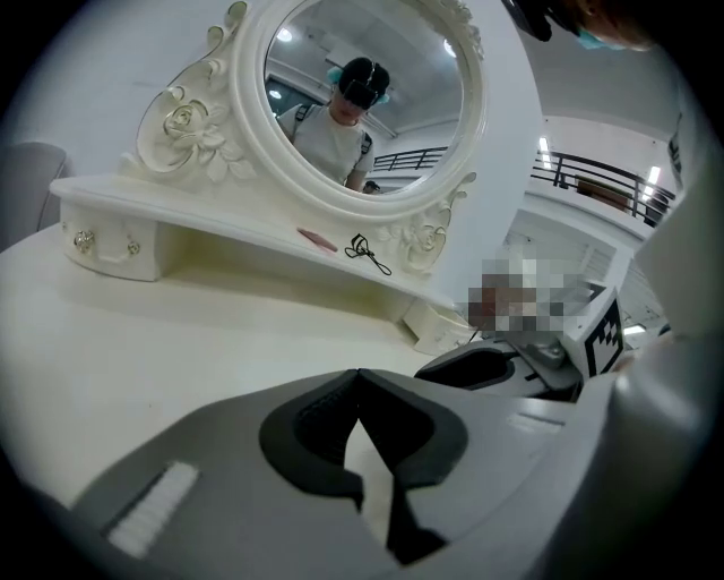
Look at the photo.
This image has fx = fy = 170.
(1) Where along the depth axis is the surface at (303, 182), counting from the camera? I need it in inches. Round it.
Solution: 9 in
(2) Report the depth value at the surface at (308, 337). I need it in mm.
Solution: 199 mm
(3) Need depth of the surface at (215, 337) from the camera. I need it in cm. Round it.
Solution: 13 cm
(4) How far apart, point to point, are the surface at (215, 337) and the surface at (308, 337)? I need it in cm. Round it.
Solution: 10 cm
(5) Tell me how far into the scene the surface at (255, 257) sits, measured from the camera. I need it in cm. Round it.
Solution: 24 cm
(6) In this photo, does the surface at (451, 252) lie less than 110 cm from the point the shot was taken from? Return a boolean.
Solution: true
